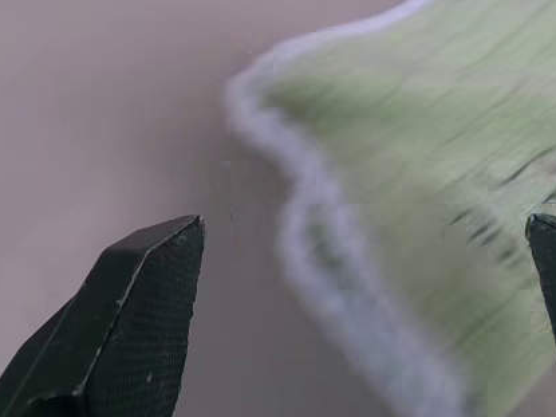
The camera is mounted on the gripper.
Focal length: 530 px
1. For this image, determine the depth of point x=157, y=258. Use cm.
8.1 cm
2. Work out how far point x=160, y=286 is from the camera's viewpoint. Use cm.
8.2 cm
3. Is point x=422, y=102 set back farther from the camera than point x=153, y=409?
Yes
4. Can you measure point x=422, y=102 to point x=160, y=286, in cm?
9.2 cm
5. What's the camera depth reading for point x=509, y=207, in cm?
13.4 cm
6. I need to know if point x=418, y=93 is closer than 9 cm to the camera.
No
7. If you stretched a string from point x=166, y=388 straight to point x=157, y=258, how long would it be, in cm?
2.1 cm
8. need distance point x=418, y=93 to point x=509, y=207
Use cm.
3.9 cm
